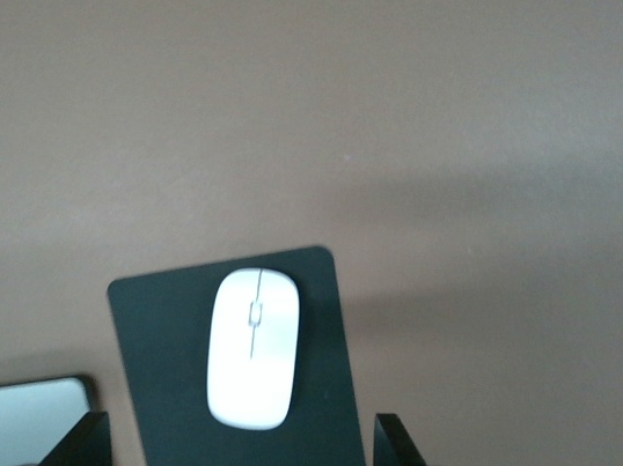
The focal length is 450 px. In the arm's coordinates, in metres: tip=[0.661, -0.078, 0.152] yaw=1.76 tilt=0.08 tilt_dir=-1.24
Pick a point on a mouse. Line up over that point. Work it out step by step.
Mouse: at (255, 326)
Where the gripper would land: (270, 341)
Gap right in the image ≈ -0.009 m
Gap up in the image ≈ 0.010 m
Image right, in the arm's axes = (cos(yaw), sin(yaw)) = (cos(1.76), sin(1.76)) = (-0.188, 0.982)
Image up, in the arm's axes = (-sin(yaw), cos(yaw)) = (-0.982, -0.188)
Move = gap right * image right + gap up * image up = -0.009 * (-0.188, 0.982) + 0.010 * (-0.982, -0.188) = (-0.008, -0.011) m
Target = tip + move = (0.661, -0.078) + (-0.008, -0.011) = (0.653, -0.089) m
Distance to move = sqrt((-0.008)^2 + (-0.011)^2) = 0.014 m
Lined up before moving (within 0.02 m)? 0.014 < 0.02, so yes
